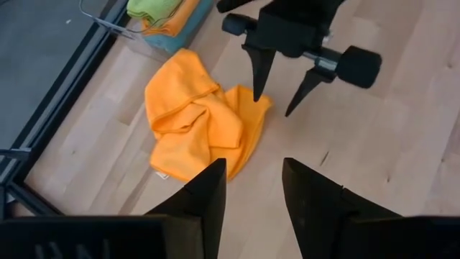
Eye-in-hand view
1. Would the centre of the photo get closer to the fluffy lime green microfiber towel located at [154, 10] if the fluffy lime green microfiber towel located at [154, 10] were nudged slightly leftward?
No.
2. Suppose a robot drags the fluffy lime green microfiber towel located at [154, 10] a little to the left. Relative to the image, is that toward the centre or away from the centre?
Away from the centre.
